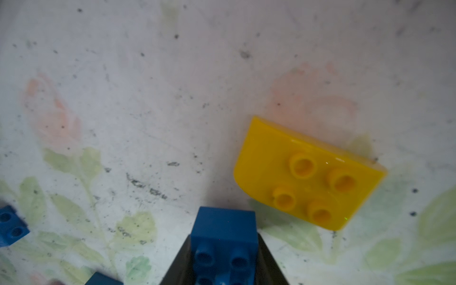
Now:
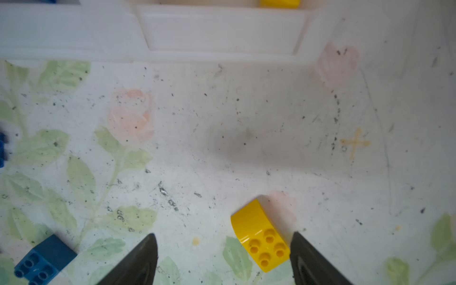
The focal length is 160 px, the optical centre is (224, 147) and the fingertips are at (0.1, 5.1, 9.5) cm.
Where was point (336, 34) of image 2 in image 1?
out of view
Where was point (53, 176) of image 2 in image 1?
[56, 222]
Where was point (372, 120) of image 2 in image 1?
out of view
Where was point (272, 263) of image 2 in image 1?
[338, 210]
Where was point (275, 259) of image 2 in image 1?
[340, 199]
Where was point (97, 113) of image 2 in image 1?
[30, 137]
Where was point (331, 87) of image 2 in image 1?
out of view
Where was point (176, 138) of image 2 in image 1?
[100, 107]
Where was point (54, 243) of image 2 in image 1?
[101, 279]
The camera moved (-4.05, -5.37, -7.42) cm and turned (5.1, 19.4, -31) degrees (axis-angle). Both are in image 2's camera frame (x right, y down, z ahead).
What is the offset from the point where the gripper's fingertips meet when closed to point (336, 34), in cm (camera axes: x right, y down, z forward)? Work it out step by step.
Same point in image 1: out of view, so can't triangulate
Estimated depth ≈ 12.9 cm
Right of the camera ≈ 9.1 cm
Down from the camera ≈ -8.6 cm
From the fingertips = (right, down, depth) − fingertips = (9.1, -8.6, 12.9) − (0.1, 5.1, 9.5) = (9.0, -13.7, 3.4) cm
If I closed now, would that point be between the fingertips? no
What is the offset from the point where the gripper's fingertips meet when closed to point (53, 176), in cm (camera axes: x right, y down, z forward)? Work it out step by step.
Same point in image 1: (56, 222)
Lens distortion: small
With the camera's turn undone = (56, 222) rotated by (-5.1, -19.4, 31) degrees = (-184, 104)
Parallax in x = -184 − 53 = -237 px
Pixels from centre = -184 − 224 = -408 px
Depth = (focal length × move right − pixels from centre × move ahead) / parallax = (160 × (-4.05) − (-408) × (-7.42)) / (-237) = (-648 − 3027.36) / (-237) = -3675.36 / (-237) = 15.5 cm
Right of the camera ≈ -16.6 cm
Down from the camera ≈ 2.6 cm
From the fingertips = (right, down, depth) − fingertips = (-16.6, 2.6, 15.5) − (0.1, 5.1, 9.5) = (-16.7, -2.5, 6.0) cm
If I closed now, would that point be between the fingertips? no
